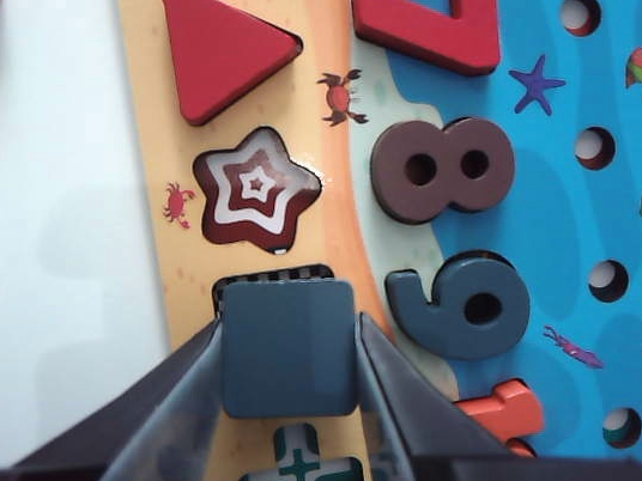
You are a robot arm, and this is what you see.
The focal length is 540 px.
3D dist point (289, 247) to point (62, 83) (cm):
7.3
point (377, 305) camera distance (cm):
15.3
viewer distance to point (611, 282) (cm):
16.4
viewer distance to point (288, 87) (cm):
14.7
camera range to point (289, 247) (cm):
15.0
spatial distance point (611, 282) to point (288, 87) (cm):
11.2
depth reading for point (122, 19) (cm):
14.2
